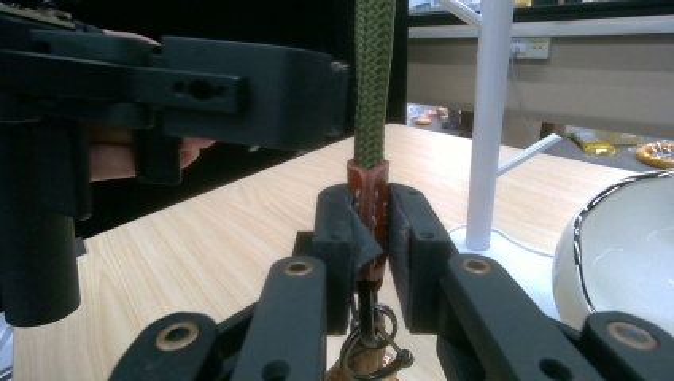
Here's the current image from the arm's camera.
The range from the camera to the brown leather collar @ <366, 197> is 8.6 cm.
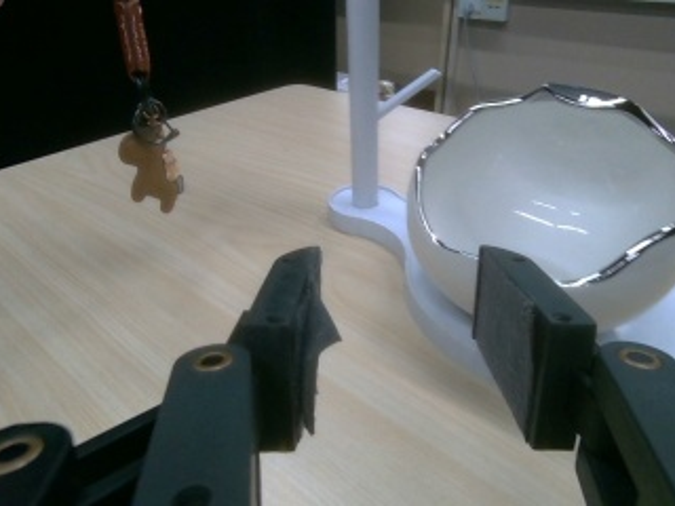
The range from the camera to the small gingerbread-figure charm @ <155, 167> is 27.1 cm.
